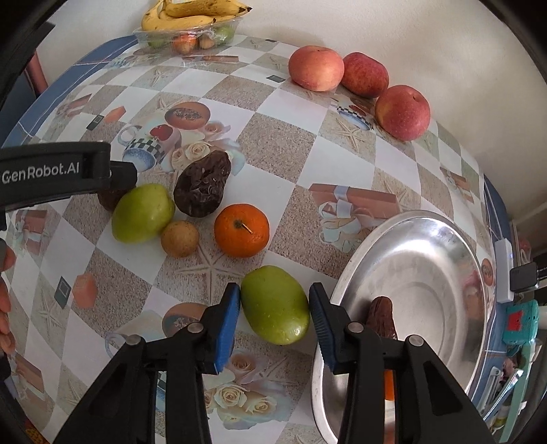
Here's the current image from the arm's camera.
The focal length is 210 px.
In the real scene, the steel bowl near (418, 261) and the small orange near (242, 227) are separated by 17.4cm, point to point.
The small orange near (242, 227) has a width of 3.6cm.
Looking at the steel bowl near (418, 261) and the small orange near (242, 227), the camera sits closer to the small orange.
